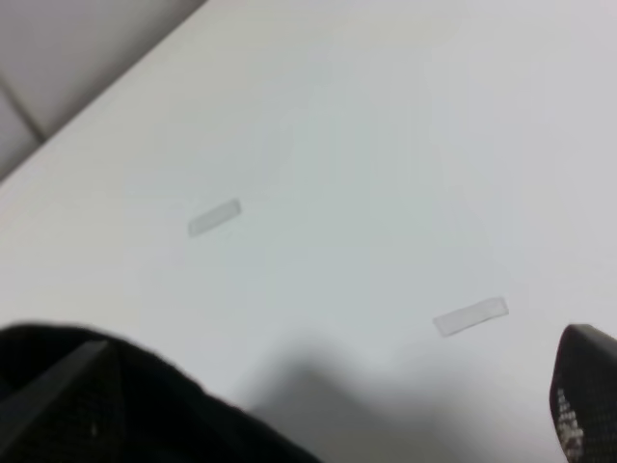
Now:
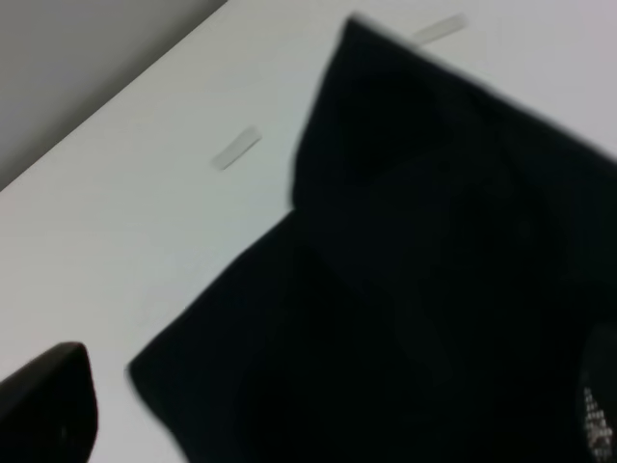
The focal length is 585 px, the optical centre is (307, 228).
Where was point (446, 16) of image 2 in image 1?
[214, 205]
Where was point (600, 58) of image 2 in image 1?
[349, 252]
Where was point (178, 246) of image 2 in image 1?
out of view
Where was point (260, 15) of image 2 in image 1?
[30, 203]
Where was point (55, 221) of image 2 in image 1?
out of view
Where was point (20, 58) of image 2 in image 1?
out of view
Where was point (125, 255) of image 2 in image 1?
out of view
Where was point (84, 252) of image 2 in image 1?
out of view
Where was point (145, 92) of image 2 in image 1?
out of view
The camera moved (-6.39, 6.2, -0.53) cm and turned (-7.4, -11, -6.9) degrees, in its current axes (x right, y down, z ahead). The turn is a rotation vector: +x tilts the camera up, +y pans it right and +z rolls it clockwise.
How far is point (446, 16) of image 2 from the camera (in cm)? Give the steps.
Match in image 1: (214, 205)
Lens distortion: small
Corrected for the turn = (214, 205) rotated by (7.4, 11, 6.9) degrees = (334, 125)
Disparity in x = 334 - 446 = -112 px
Pixels from centre = 334 - 307 = 27 px
Depth = (focal length * move right - pixels from centre * move ahead) / disparity = (585 * (-6.39) - 27 * (-0.53)) / (-112) = (-3738.15 - (-14.31)) / (-112) = -3723.84 / (-112) = 33.2 cm
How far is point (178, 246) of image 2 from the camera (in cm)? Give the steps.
Match in image 1: out of view, so can't triangulate
Depth ~ 30.3 cm
